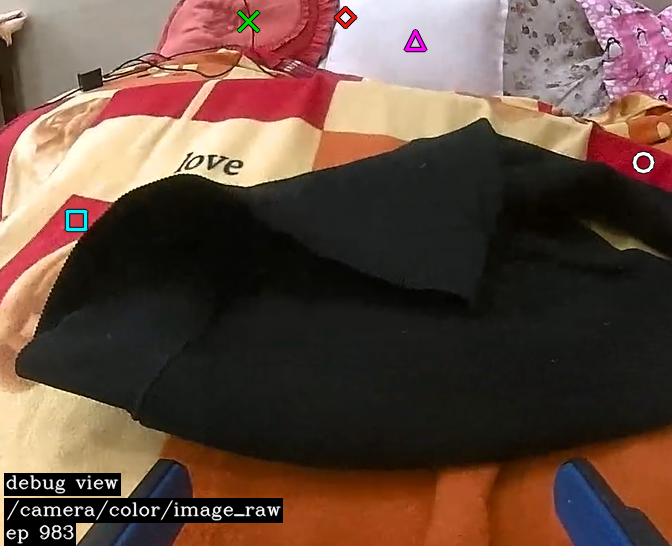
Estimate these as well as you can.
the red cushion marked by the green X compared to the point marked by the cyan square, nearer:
point marked by the cyan square
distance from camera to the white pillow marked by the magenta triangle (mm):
747
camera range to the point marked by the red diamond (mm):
768
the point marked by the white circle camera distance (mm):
311
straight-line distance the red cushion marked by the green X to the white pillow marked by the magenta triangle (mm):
343
